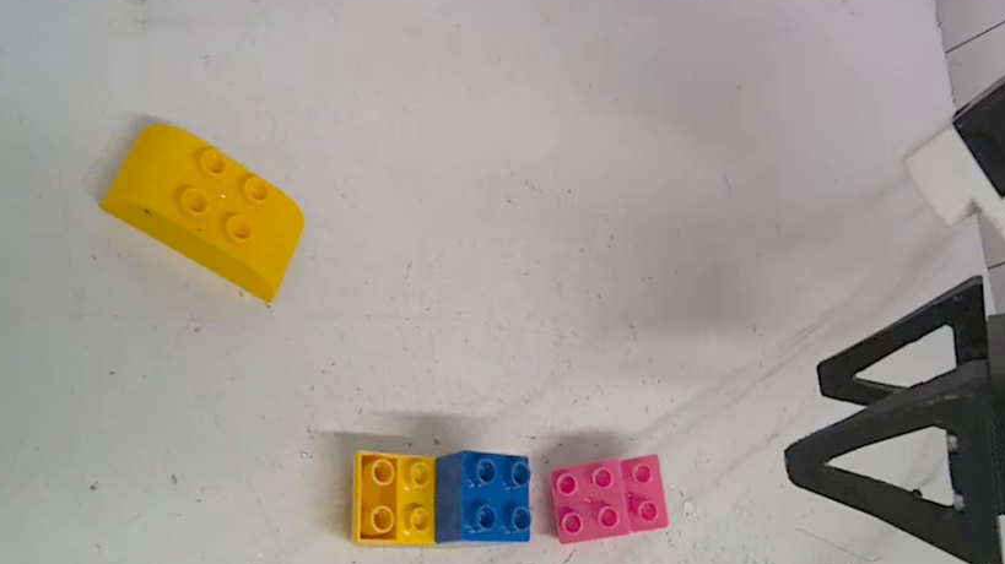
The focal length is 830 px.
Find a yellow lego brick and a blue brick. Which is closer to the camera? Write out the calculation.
Yellow lego brick: at (185, 193), depth ≈ 27.8 cm
Blue brick: at (480, 484), depth ≈ 30.9 cm
Depths: 27.8 < 30.9
Answer: yellow lego brick
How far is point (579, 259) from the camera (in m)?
0.425
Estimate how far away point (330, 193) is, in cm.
33.8
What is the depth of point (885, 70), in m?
0.717
